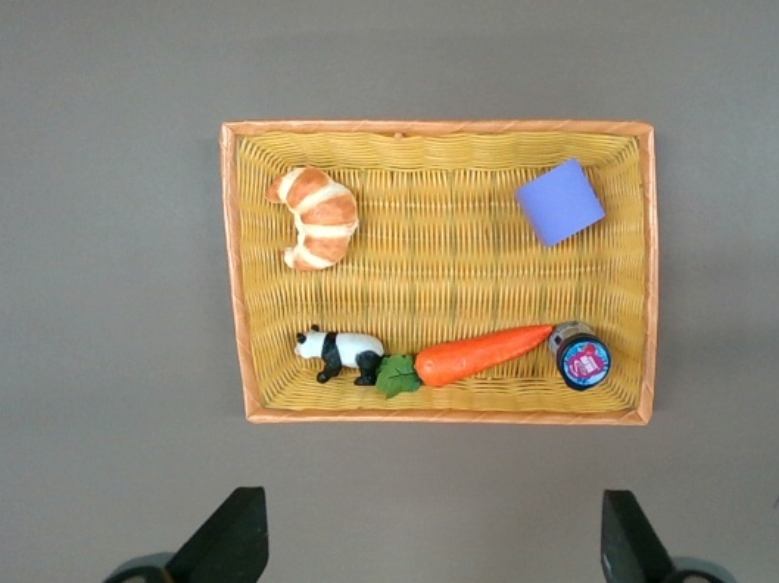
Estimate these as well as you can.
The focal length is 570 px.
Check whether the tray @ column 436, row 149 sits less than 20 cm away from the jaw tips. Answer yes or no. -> no
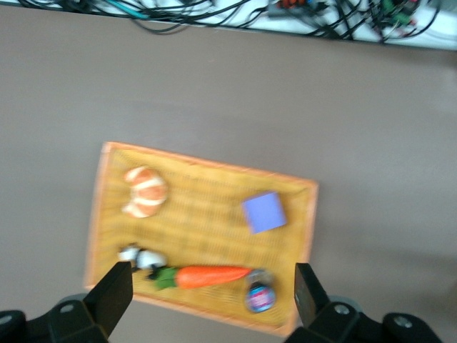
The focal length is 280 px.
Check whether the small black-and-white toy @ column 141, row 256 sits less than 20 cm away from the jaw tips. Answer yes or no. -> no
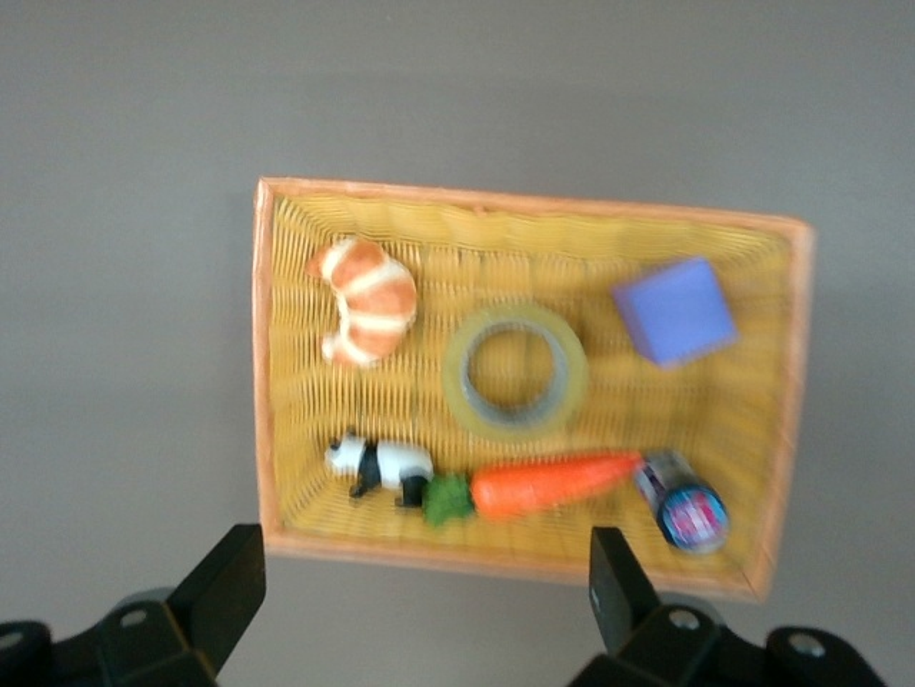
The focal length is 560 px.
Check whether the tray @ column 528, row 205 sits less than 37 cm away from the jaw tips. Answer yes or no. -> yes
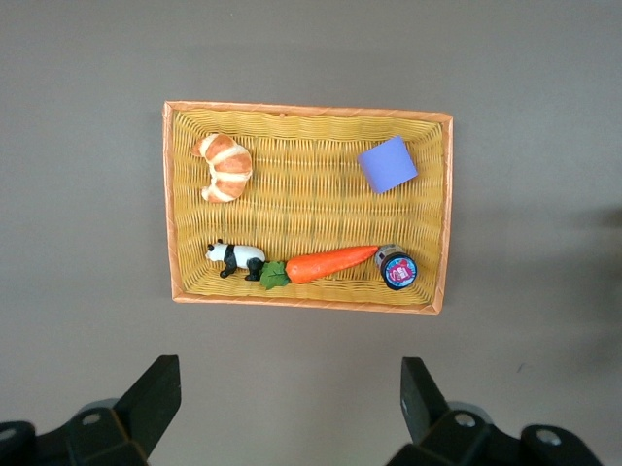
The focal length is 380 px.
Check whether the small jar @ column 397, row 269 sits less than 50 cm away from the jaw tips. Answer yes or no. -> yes
